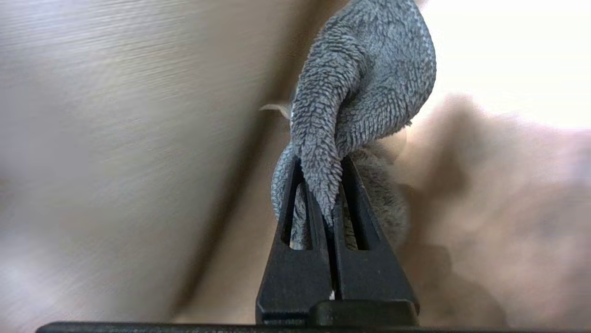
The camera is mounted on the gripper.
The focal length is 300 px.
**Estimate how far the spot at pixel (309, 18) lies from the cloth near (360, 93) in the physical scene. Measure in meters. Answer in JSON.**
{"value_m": 0.108}

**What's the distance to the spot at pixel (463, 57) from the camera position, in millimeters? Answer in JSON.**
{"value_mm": 169}

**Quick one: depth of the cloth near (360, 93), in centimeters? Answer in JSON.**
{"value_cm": 12.1}

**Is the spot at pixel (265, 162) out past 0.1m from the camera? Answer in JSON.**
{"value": true}

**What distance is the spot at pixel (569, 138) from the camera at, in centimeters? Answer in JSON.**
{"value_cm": 14.9}

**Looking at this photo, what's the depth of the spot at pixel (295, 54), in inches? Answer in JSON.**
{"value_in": 8.4}

